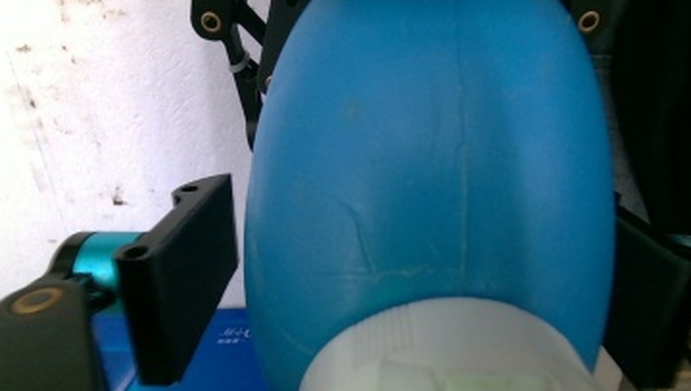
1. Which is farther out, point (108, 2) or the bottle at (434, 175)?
point (108, 2)
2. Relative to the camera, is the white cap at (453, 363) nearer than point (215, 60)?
yes
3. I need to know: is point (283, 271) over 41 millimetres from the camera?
yes
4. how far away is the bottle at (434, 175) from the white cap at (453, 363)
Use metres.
0.025 metres
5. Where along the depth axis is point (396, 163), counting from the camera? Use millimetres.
60 millimetres
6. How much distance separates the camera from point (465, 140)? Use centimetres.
6.0 centimetres
